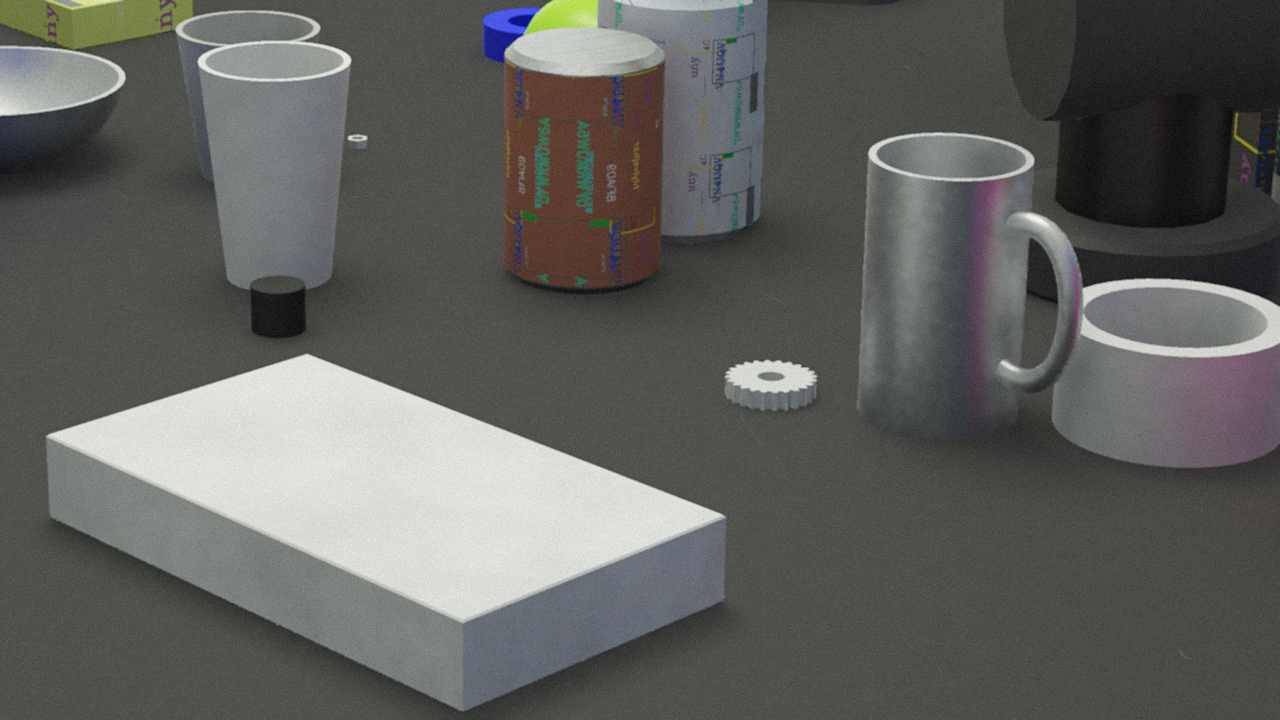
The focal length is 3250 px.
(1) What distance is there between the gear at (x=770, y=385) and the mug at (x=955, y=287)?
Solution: roughly 0.10 m
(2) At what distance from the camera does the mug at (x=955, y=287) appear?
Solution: roughly 1.32 m
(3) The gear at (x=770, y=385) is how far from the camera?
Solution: roughly 1.38 m
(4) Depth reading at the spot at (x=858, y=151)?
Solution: roughly 1.73 m
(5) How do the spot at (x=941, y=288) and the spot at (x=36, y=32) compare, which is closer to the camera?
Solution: the spot at (x=941, y=288)
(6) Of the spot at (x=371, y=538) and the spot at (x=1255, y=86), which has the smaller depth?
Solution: the spot at (x=371, y=538)
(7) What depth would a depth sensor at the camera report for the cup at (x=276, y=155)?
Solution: roughly 1.47 m
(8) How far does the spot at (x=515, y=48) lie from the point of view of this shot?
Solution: roughly 1.50 m
